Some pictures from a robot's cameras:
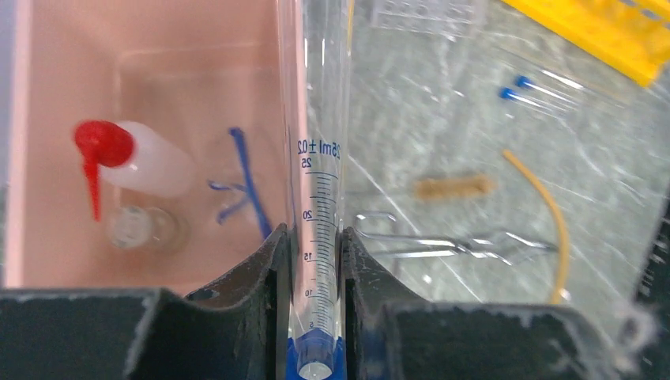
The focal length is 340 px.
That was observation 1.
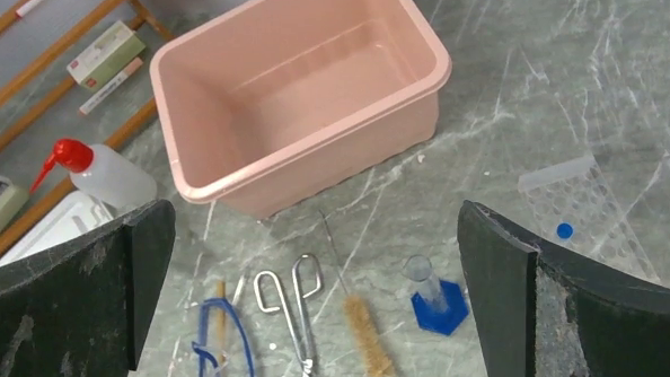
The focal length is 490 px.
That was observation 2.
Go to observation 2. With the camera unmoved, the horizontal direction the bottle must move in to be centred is right.
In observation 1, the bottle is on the left.
